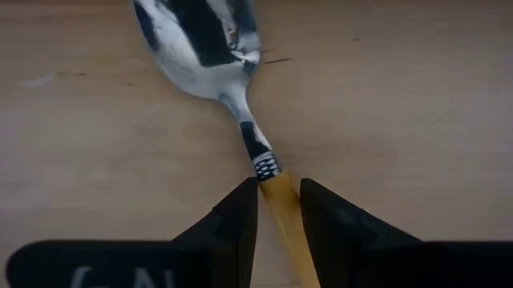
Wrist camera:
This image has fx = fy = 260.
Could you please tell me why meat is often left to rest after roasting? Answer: Resting helps the meat hold on to its juices when it is sliced.
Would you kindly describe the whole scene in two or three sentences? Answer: A shiny metal spoon with a yellow-orange handle and a black-and-white band lies on a light wooden surface. Two dark gripper fingers reach in from the bottom of the view, one on each side of the handle. The lighting is rather dim.
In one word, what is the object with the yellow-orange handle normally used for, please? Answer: Eating
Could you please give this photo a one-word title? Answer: Spoon
Left/right offset of the spoon near column 240, row 120 with respect to the end effector? (Unit: centimetres) No need to be exact. Digits only. Count left as positive. Answer: 2
